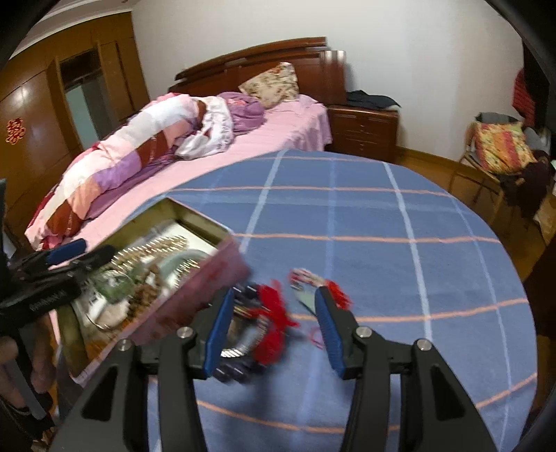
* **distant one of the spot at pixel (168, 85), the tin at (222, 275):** the spot at pixel (168, 85)
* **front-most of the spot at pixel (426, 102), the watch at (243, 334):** the watch at (243, 334)
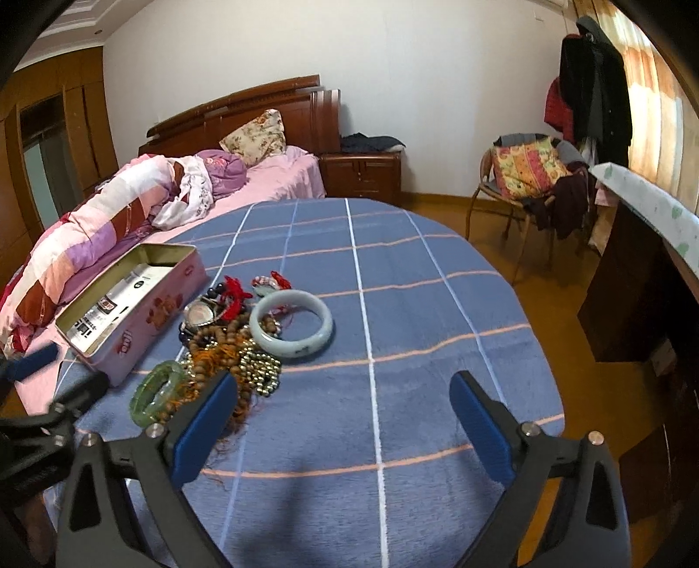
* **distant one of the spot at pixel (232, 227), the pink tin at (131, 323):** the spot at pixel (232, 227)
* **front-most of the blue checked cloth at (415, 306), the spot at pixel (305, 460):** the spot at pixel (305, 460)
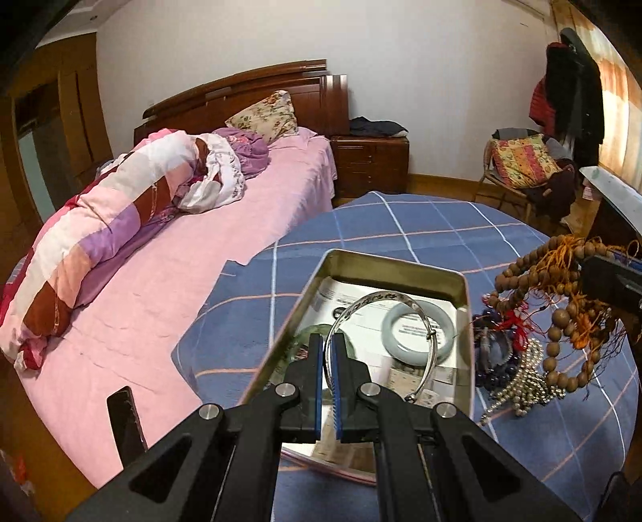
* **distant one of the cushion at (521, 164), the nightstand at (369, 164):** the nightstand
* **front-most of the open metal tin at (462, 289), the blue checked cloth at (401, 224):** the open metal tin
